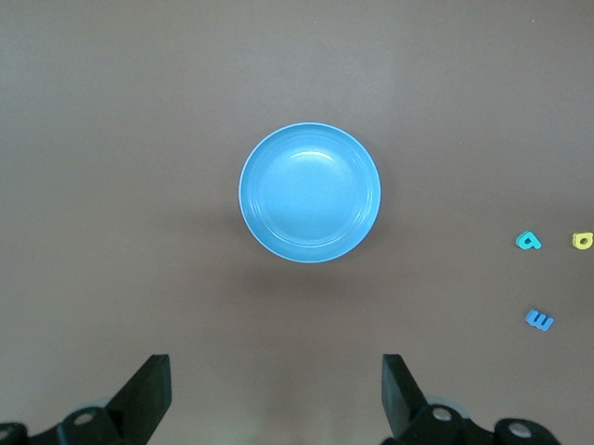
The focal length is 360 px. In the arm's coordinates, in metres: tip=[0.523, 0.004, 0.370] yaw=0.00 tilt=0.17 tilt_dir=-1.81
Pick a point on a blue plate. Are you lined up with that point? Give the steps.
Blue plate: at (311, 193)
Where the gripper would land: (303, 204)
Gap right in the image ≈ 0.012 m
Gap up in the image ≈ 0.016 m
Image right, in the arm's axes = (cos(yaw), sin(yaw)) = (cos(0.00), sin(0.00)) = (1.000, 0.000)
Image up, in the arm's axes = (-sin(yaw), cos(yaw)) = (0.000, 1.000)
Move = gap right · image right + gap up · image up = 0.012 · (1.000, 0.000) + 0.016 · (0.000, 1.000) = (0.012, 0.016) m
Target = tip + move = (0.523, 0.004) + (0.012, 0.016) = (0.535, 0.020) m
Distance to move = √(0.012² + 0.016²) = 0.02000 m
Lined up (within 0.02 m)? 0.02000 ≥ 0.02, so no
